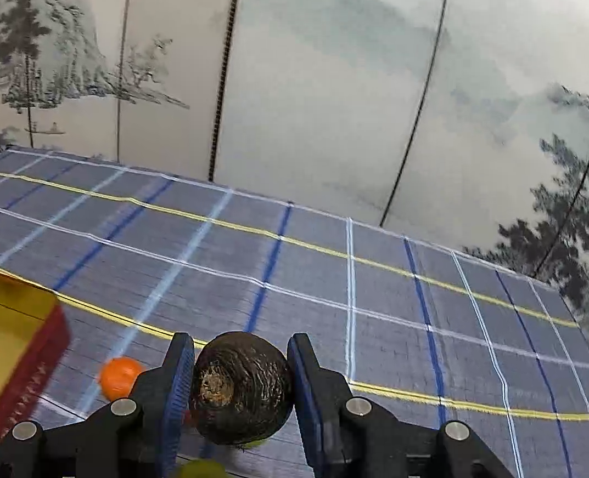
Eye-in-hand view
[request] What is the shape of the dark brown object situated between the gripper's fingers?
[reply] Round, roughly spherical
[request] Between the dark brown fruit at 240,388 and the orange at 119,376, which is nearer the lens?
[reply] dark brown fruit
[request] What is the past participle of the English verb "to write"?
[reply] The past participle of "to write" is "written".
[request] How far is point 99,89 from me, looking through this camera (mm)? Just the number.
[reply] 1017
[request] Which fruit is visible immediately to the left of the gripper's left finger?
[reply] Orange
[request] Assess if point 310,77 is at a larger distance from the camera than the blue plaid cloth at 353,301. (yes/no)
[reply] Yes.
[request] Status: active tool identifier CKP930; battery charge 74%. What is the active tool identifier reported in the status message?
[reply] CKP930
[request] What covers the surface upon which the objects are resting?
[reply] A blue-grey plaid cloth
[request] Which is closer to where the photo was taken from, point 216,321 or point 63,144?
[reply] point 216,321
